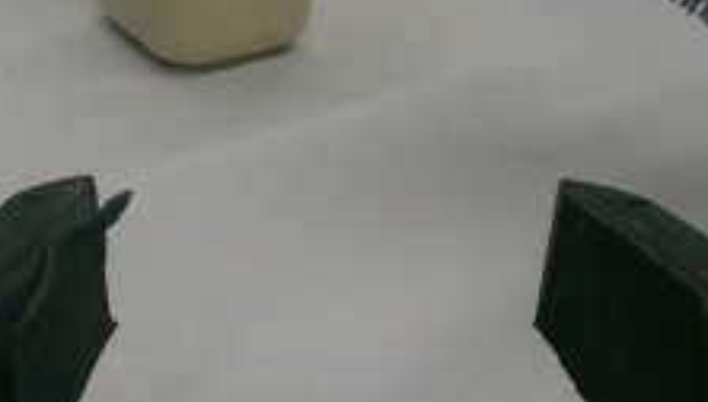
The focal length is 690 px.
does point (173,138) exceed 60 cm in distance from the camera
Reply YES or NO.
NO

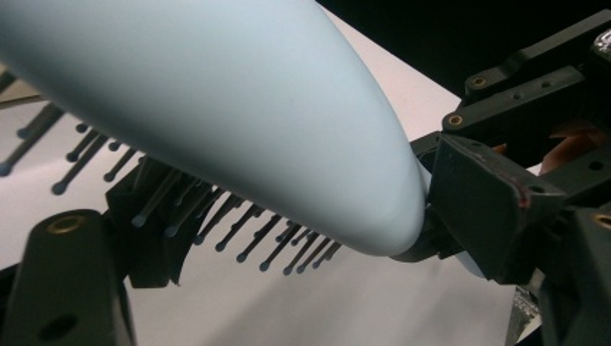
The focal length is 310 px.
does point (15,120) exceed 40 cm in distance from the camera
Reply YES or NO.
NO

